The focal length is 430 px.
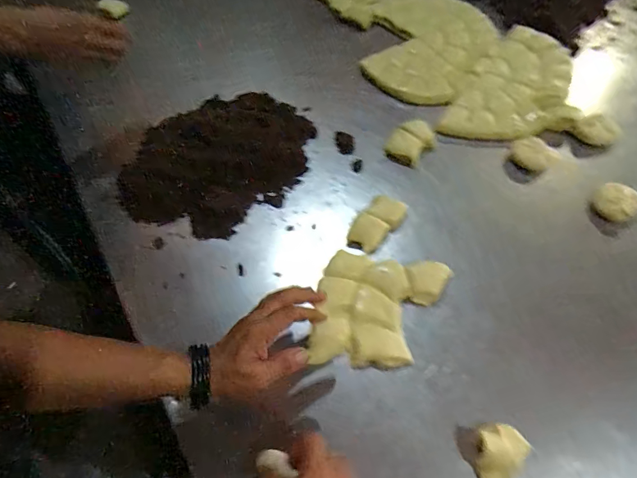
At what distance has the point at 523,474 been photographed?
0.437 m

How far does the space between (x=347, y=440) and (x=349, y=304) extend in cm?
15.5

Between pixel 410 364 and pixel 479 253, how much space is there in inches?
7.27

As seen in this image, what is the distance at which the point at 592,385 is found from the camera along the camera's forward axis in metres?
0.479

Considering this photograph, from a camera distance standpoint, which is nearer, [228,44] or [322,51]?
[228,44]

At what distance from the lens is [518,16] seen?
3.899ft

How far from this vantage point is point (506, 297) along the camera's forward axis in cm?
53.3

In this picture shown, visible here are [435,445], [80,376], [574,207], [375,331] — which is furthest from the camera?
[574,207]

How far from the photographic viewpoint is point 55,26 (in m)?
0.590

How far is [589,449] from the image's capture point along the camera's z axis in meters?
0.447

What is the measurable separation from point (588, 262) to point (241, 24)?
25.49 inches

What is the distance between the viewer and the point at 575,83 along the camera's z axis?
2.537 ft

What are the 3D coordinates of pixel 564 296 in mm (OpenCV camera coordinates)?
(305, 71, 528)

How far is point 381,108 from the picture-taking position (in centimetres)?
75.9

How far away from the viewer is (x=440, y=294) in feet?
1.783

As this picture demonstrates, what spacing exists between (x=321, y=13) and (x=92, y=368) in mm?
790

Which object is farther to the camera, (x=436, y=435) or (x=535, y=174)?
(x=535, y=174)

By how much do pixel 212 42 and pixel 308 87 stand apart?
7.70 inches

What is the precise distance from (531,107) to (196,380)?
0.656 m

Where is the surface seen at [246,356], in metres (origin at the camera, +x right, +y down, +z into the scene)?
(-0.070, 0.114, 0.413)

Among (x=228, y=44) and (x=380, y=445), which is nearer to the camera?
(x=380, y=445)

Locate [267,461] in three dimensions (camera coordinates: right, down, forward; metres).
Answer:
(-0.050, 0.220, 0.422)

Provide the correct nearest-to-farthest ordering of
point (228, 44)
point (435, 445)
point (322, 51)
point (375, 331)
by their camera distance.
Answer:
point (435, 445)
point (375, 331)
point (228, 44)
point (322, 51)
